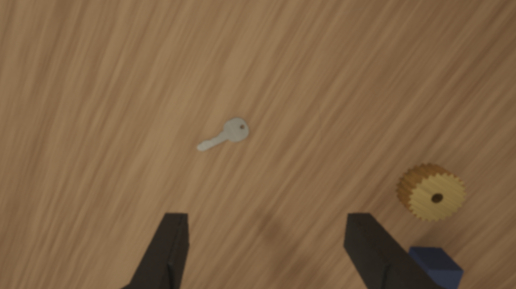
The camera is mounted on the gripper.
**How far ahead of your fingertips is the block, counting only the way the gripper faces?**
The axial distance from the jaws to the block is 89 mm.

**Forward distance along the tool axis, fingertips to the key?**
Ignoring sideways offset, the key is ahead of the fingertips along the gripper's axis by 111 mm.

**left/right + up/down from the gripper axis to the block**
Lining up the fingers on the block means moving them 165 mm right and 100 mm down.

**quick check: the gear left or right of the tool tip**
In the photo, the gear is found to the right of the gripper.

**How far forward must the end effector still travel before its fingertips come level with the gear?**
The gear lies ahead of the gripper tips, along the gripper axis, by 92 mm.

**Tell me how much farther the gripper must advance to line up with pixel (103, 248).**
For the fingertips to be even with pixel (103, 248), the arm must advance 121 mm.

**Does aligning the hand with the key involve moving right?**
No

